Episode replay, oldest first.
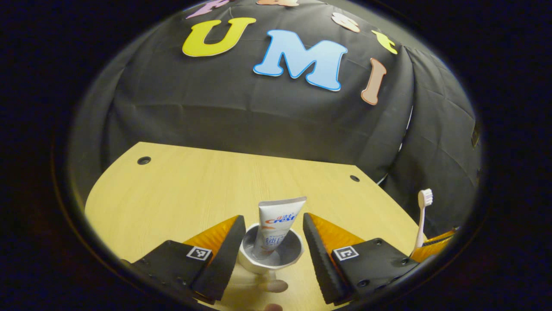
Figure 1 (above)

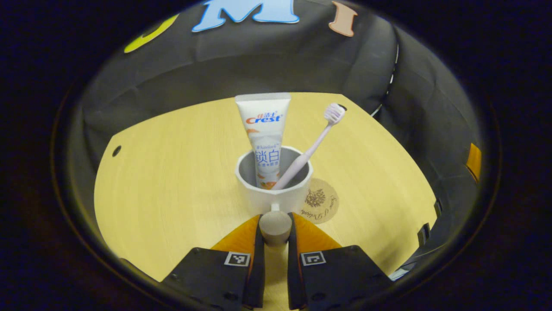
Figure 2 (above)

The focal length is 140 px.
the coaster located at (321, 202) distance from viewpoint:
23.4 cm
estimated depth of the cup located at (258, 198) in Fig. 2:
12.9 cm
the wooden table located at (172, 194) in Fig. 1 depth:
25.8 cm
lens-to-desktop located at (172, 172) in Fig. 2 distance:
23.7 cm
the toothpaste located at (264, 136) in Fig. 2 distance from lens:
12.1 cm
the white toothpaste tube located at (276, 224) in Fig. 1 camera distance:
12.2 cm
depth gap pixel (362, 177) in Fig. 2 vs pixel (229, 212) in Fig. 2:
7.6 cm
